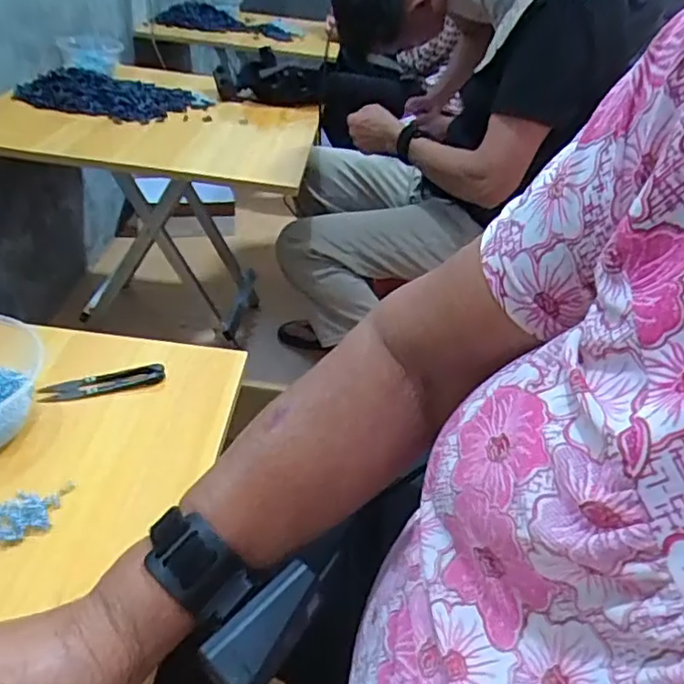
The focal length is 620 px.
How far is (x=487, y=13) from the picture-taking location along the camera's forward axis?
1420 mm

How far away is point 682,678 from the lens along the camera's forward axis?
0.584 ft

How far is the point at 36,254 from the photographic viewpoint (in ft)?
4.212

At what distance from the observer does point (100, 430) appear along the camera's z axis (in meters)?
0.490

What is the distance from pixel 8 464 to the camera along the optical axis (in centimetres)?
45.1

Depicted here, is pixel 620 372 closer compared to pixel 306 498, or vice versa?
pixel 620 372

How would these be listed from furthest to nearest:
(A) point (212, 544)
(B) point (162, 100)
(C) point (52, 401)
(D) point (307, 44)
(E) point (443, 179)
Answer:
(D) point (307, 44) > (B) point (162, 100) > (E) point (443, 179) > (C) point (52, 401) > (A) point (212, 544)

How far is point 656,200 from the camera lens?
21.6 cm

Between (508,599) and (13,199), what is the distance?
3.947ft

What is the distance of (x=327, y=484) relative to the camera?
13.09 inches

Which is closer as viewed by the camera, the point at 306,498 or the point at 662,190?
the point at 662,190

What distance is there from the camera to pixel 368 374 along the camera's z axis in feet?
1.127

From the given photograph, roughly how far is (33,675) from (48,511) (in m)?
0.170

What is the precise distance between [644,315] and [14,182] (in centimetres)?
116.6

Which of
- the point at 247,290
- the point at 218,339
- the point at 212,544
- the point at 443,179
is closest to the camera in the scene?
the point at 212,544

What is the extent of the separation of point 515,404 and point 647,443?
0.068 m

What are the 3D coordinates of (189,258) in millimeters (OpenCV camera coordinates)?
(-448, -246, 1807)

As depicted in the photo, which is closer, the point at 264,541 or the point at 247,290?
the point at 264,541

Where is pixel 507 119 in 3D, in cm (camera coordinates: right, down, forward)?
(26.1, -35.0, 97.9)

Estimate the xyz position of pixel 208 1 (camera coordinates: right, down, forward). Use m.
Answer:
(-0.421, -1.078, 1.956)

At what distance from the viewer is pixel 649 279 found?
22.1 cm

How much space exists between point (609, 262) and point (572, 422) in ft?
0.199

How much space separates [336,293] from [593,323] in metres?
0.881
